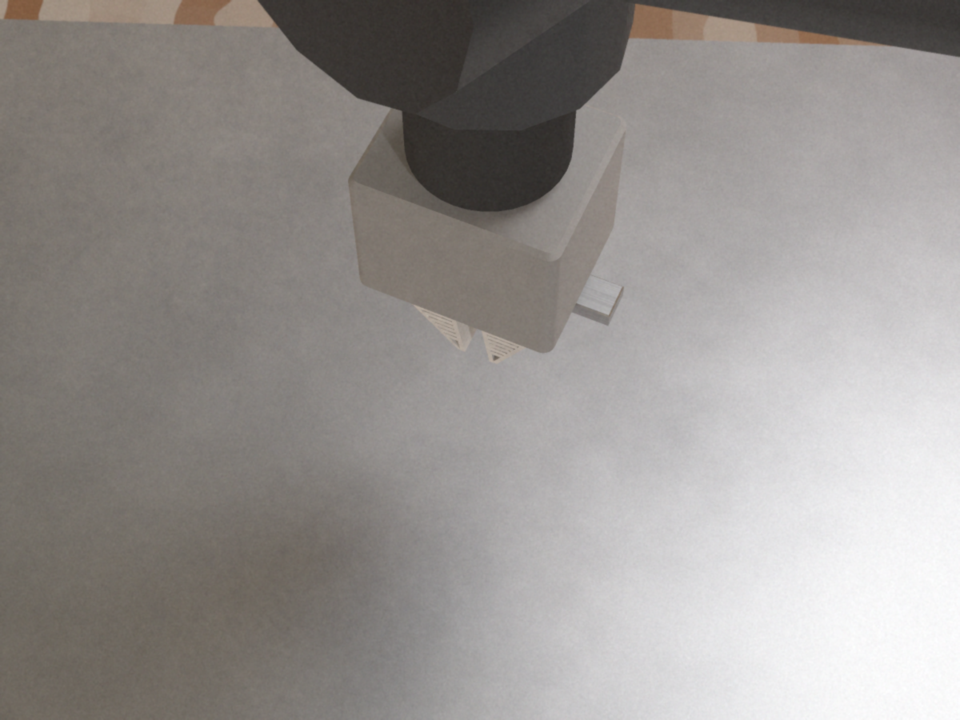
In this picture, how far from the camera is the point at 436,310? ~0.494 m
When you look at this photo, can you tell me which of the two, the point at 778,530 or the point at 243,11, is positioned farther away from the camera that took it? The point at 243,11
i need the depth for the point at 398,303 ~0.663 m
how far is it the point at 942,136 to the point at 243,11 ~1.420 m
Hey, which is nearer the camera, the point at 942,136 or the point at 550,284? The point at 550,284
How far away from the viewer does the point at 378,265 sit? ~0.486 m
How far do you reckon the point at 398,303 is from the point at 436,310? ~0.171 m
